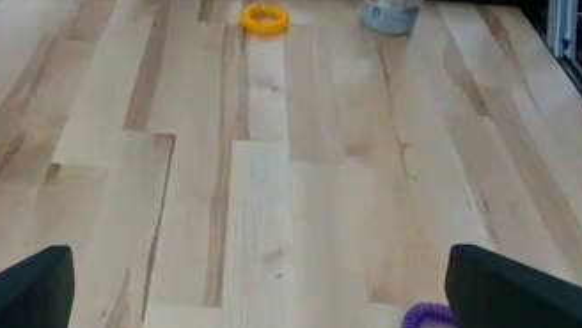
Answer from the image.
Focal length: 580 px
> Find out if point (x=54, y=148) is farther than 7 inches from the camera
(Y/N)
Y
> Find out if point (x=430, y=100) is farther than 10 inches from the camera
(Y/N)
Y
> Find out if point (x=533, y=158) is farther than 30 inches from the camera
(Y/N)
N
